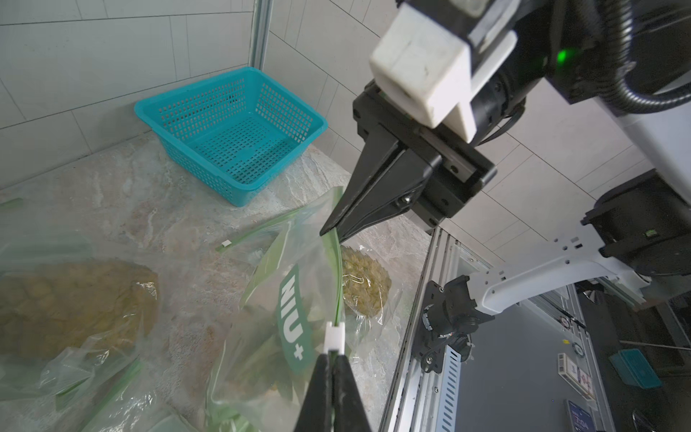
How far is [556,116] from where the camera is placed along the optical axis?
20.07 inches

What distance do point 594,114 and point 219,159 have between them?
0.798 meters

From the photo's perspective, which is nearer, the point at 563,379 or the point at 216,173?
the point at 216,173

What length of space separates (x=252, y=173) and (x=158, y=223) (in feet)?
0.714

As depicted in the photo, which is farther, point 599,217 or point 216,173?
point 216,173

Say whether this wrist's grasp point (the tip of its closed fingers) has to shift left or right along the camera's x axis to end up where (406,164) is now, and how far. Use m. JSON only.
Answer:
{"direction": "right", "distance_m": 0.045}

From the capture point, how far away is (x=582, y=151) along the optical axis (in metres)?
0.526

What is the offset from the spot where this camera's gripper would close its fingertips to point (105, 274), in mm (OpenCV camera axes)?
(-268, 2, 185)

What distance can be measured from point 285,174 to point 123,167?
32.1cm

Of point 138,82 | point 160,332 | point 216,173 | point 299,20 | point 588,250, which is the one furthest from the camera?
point 299,20

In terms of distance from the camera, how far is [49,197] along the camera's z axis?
15.34 inches

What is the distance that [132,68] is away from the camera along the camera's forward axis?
0.449 metres

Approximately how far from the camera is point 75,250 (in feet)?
1.194

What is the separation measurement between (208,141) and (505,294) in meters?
0.687

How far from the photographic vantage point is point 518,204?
64.3 centimetres

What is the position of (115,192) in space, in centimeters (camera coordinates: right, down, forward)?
(-39.7, -5.8, 43.5)

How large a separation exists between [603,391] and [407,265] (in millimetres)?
653

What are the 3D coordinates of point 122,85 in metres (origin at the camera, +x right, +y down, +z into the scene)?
(-0.399, -0.248, 0.452)

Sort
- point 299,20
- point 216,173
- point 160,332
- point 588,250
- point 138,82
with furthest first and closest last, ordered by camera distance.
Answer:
1. point 299,20
2. point 138,82
3. point 216,173
4. point 160,332
5. point 588,250

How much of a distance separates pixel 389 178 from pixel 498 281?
1.214 feet

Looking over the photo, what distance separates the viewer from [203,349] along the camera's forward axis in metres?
0.365

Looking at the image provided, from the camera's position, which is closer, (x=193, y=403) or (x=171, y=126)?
(x=193, y=403)

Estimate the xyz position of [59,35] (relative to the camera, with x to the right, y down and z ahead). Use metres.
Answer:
(-0.398, -0.259, 0.348)

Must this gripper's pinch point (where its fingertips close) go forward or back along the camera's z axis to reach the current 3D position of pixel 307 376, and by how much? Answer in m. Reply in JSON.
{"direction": "forward", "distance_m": 0.027}

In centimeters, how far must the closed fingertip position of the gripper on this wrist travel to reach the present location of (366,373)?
40.6

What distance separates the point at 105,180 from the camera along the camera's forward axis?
43.8cm

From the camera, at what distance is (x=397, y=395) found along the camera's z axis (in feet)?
1.437
